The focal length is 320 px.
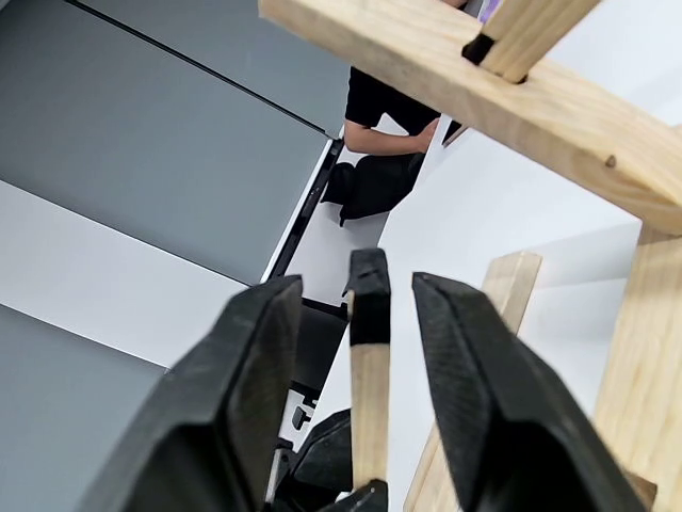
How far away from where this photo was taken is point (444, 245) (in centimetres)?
43.8

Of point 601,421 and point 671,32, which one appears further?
point 671,32

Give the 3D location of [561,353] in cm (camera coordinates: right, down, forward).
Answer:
(13.4, 5.1, 20.3)

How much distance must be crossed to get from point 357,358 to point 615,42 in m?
0.39

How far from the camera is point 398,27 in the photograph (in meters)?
0.14

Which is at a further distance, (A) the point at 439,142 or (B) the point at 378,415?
(A) the point at 439,142

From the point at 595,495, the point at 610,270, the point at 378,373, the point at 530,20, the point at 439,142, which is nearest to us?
the point at 595,495

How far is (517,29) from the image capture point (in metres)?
0.12

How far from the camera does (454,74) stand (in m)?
0.13

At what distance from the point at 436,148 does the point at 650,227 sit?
600mm

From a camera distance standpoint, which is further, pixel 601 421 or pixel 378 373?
pixel 601 421

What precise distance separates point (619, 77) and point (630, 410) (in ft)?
0.91

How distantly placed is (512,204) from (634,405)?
24.4cm

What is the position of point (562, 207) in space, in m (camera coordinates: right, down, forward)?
(0.174, -0.051, 0.261)

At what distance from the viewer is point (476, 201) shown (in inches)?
16.22

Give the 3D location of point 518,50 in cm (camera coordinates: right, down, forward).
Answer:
(6.5, -8.4, 12.2)

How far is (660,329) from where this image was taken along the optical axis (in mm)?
133

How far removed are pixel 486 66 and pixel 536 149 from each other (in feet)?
0.14

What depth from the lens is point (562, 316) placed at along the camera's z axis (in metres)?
0.21

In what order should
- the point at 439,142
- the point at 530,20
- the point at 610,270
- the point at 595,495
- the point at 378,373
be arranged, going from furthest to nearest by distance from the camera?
1. the point at 439,142
2. the point at 610,270
3. the point at 530,20
4. the point at 378,373
5. the point at 595,495

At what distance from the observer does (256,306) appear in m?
0.07

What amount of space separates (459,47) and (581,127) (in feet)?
0.20

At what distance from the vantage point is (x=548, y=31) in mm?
112
